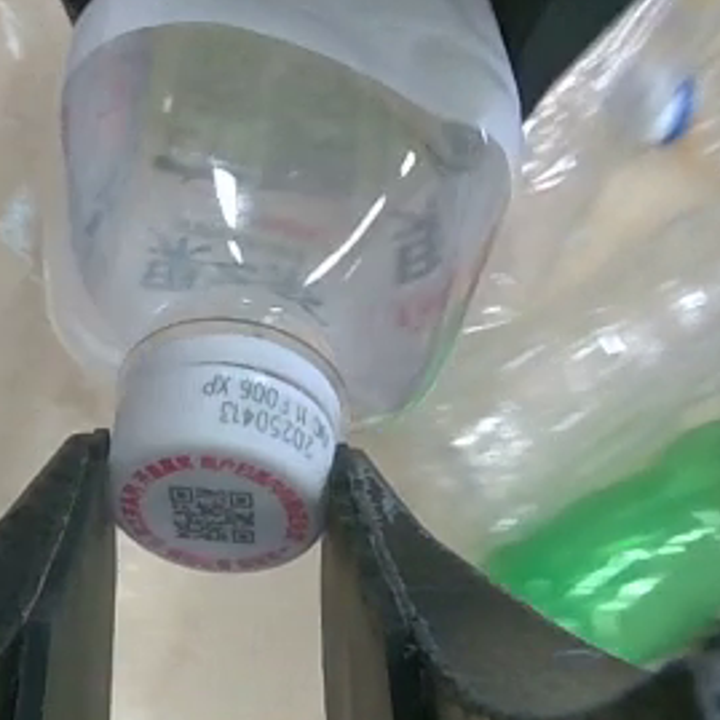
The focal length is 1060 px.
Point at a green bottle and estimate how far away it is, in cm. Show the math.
Position in the image: (635, 568)
Opposite edges: (621, 482), (711, 628)
Apparent size = sqrt((711 - 621)^2 + (628 - 482)^2) = 172 px
Real size ≈ 5.7 cm
Depth = focal length * real size / apparent size = 1060 * 5.7 / 172 = 35.1 cm
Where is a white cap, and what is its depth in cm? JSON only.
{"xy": [226, 432], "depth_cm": 12.8}
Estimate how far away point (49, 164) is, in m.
0.371
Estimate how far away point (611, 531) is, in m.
0.354
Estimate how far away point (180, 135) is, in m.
0.147
